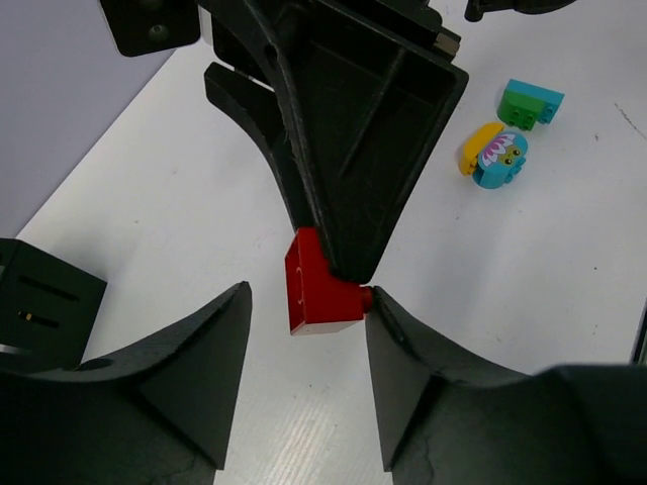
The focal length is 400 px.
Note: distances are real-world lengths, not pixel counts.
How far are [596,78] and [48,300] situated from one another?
68.0 cm

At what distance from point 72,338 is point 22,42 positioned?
339 millimetres

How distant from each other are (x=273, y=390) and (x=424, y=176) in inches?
11.58

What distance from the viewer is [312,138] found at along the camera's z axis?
0.133 metres

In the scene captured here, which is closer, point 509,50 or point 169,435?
point 169,435

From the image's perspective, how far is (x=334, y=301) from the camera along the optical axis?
4.98 inches

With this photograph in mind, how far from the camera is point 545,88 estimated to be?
49.6 cm

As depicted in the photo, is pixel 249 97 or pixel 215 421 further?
pixel 249 97

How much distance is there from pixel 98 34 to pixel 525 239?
0.586m

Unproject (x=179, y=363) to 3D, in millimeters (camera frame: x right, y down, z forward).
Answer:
(-28, 23, 78)

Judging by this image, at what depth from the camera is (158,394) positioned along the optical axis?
0.221 feet

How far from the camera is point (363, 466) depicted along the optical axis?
1.180ft

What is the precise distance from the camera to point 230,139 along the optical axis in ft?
1.755

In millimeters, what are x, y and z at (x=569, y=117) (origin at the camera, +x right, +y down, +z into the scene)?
(300, -154, 474)

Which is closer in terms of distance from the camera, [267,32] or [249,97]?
[267,32]

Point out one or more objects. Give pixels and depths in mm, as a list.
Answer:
- green-and-teal lego [529,104]: 452 mm

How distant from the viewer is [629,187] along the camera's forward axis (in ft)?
1.406

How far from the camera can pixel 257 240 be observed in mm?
468
